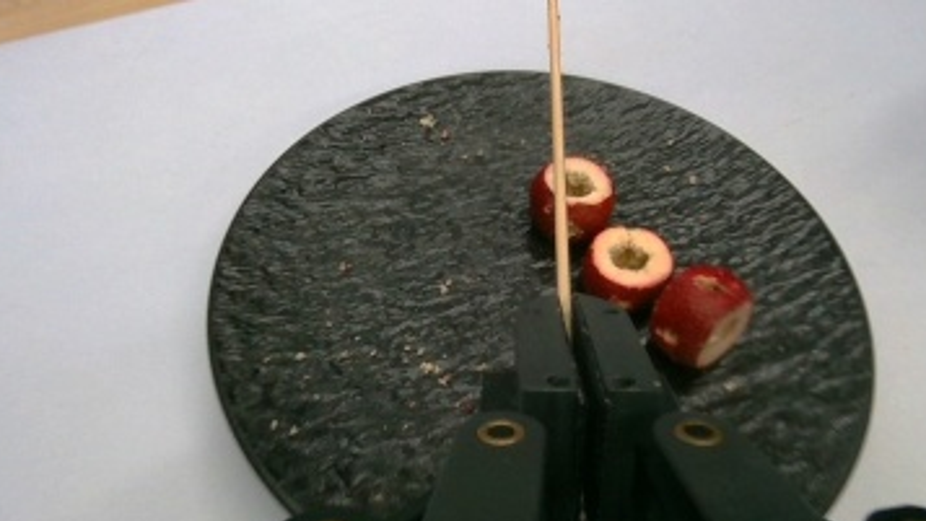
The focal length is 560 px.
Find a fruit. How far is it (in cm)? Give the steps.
Position in the image: (701, 317)
Edge pixels: (663, 351), (736, 278)
Span in the image = sqrt((736 - 663)^2 + (351 - 278)^2) = 103 px
True span: about 3.1 cm
Distance from the camera = focal length * true span / span in the image = 560 * 3.1 / 103 = 16.9 cm
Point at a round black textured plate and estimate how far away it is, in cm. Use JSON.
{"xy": [385, 257], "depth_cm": 19.1}
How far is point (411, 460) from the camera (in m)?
0.152
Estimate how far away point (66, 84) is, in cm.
24.7
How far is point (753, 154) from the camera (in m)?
0.223
